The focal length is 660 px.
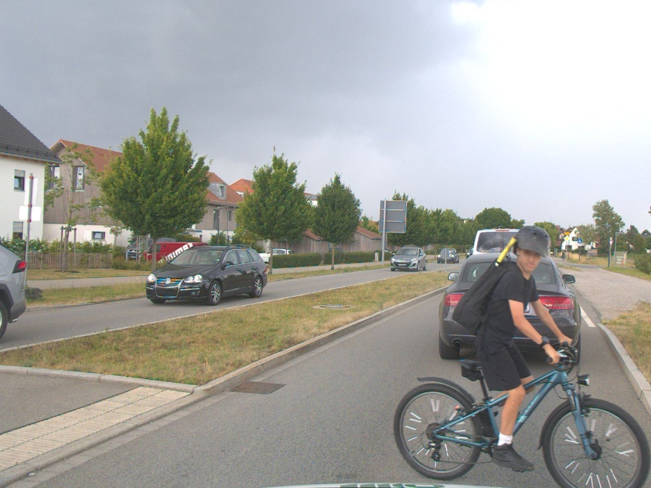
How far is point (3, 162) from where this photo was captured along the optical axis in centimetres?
3838

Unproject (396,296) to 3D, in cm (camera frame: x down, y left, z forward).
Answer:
(139, -196, 1803)

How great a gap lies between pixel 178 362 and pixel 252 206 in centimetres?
3052

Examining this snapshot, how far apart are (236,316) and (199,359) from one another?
4.58m

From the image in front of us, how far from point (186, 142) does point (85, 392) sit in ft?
72.8

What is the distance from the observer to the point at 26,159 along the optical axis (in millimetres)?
39015

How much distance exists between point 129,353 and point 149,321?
14.2 ft

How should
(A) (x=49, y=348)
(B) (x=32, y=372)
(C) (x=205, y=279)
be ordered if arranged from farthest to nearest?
(C) (x=205, y=279)
(A) (x=49, y=348)
(B) (x=32, y=372)

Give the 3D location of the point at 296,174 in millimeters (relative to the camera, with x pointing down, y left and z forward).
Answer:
(-3944, 1748, 39054)

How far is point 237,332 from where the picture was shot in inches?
419

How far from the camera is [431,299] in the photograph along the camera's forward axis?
60.0 ft

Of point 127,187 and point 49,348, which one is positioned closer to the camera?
point 49,348

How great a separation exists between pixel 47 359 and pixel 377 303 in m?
9.19

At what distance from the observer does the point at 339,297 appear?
59.4 ft

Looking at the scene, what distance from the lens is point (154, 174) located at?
87.3 feet

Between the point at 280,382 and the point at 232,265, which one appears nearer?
the point at 280,382

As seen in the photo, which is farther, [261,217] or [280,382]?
[261,217]

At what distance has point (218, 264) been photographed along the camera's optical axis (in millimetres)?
17144

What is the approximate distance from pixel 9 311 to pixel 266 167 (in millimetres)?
29885

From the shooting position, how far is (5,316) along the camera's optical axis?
1007cm

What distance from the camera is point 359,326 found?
1192 cm

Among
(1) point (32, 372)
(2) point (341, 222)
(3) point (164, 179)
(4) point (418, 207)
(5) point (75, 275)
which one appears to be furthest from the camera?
(4) point (418, 207)

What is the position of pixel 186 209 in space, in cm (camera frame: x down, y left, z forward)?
(-133, 564, 2690)
